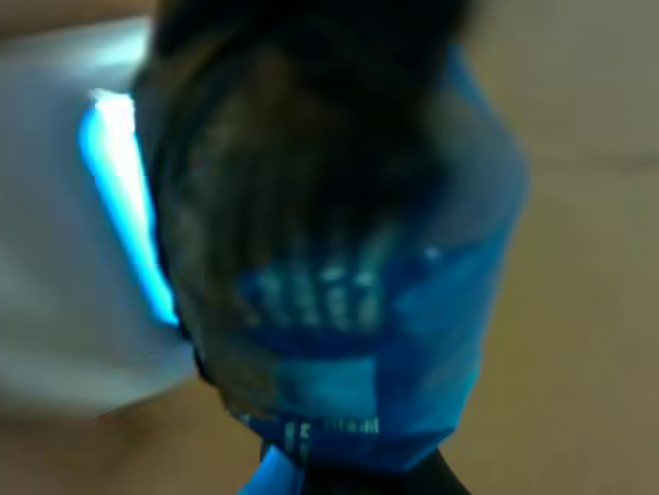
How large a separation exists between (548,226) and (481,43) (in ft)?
0.327

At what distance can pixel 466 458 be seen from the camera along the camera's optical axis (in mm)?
403

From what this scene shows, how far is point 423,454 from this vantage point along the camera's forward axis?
6.4 centimetres

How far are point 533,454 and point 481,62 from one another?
318mm

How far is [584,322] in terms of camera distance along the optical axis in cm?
25.6

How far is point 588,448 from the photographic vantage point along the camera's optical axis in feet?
1.064

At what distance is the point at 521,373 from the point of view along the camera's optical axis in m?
0.305

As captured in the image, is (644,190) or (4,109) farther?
(644,190)

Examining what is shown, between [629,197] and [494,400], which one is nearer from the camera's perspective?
[629,197]

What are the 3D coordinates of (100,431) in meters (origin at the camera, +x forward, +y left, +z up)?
(0.176, 0.088, -0.070)

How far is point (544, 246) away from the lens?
235 mm

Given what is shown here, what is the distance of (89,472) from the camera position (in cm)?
17.3

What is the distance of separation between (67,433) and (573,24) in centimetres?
24.5

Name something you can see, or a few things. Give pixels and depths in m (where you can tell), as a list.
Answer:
- blue packet [359, 316]
- scanner [30, 248]: 0.103 m

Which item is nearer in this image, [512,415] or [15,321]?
[15,321]

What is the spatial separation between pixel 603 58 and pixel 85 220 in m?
0.192

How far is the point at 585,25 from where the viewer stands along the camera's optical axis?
6.60 inches

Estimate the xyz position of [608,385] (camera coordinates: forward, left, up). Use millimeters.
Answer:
(278, -182, -90)
